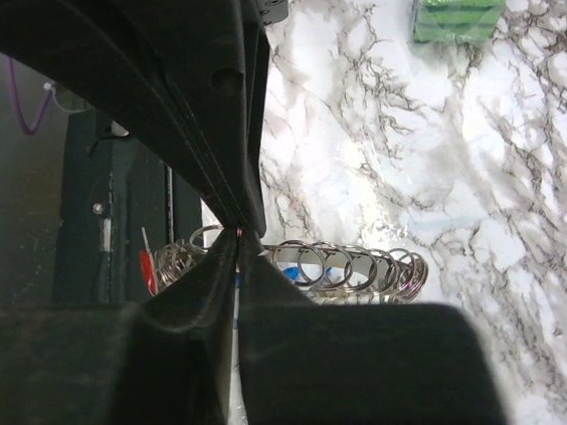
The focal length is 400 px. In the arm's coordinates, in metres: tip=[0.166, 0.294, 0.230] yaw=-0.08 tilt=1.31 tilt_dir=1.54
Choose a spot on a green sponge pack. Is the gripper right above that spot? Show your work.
Green sponge pack: at (458, 5)
Going straight down, the gripper lands at: (297, 311)
Gap right in the image ≈ 0.171 m
Gap up in the image ≈ 0.257 m
Image right, in the arm's axes = (cos(yaw), sin(yaw)) = (cos(-0.08), sin(-0.08)) = (0.997, -0.080)
Image up, in the arm's axes = (-sin(yaw), cos(yaw)) = (0.080, 0.997)
Move = gap right * image right + gap up * image up = 0.171 * (0.997, -0.080) + 0.257 * (0.080, 0.997) = (0.191, 0.243) m
New position = tip + move = (0.166, 0.294) + (0.191, 0.243) = (0.357, 0.537) m
Distance to move = sqrt(0.191^2 + 0.243^2) = 0.309 m
Lined up (within 0.02 m)? 0.309 >= 0.02, so no
